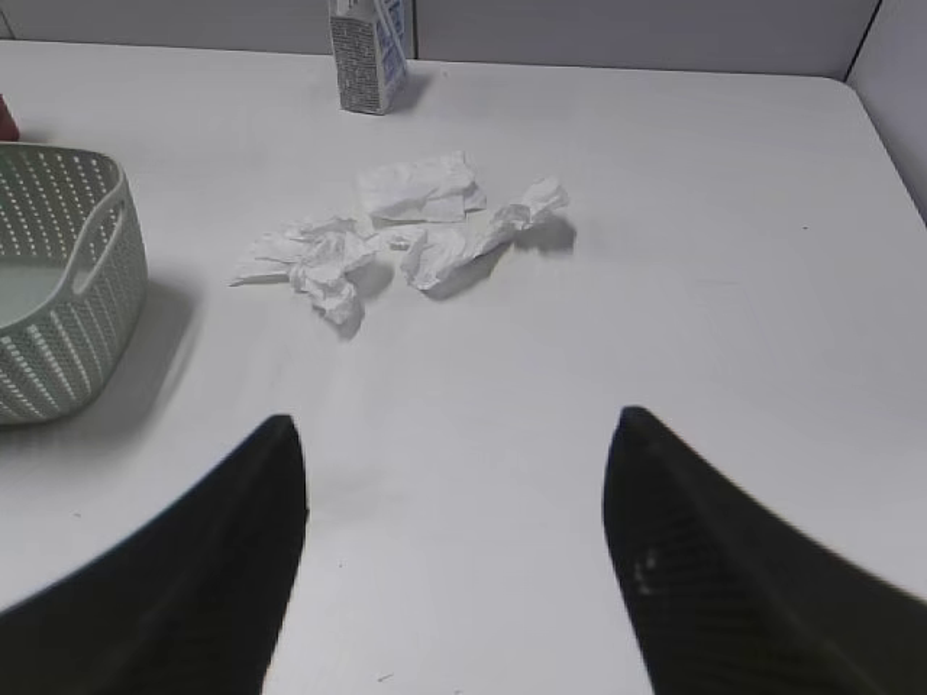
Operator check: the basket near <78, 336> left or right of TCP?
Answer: Left!
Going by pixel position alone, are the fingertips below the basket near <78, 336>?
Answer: Yes.
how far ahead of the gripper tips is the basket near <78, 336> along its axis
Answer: 24.0 centimeters in the pointing direction.
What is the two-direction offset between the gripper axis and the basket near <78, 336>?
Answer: Move 19.3 centimeters left and 8.7 centimeters down.
